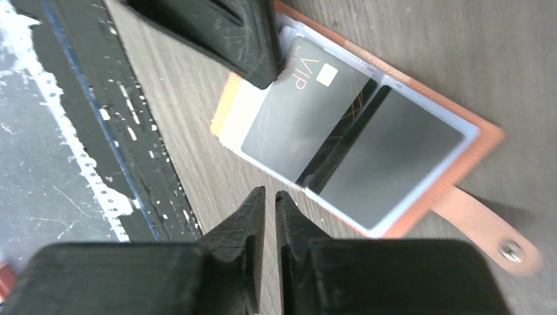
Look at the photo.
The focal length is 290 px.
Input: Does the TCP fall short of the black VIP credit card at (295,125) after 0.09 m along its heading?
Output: No.
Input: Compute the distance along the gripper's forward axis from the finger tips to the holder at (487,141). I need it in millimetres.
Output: 25 mm.
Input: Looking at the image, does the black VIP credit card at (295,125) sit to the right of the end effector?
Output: Yes.
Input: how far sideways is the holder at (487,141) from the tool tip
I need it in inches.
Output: Right: 4.7 in.
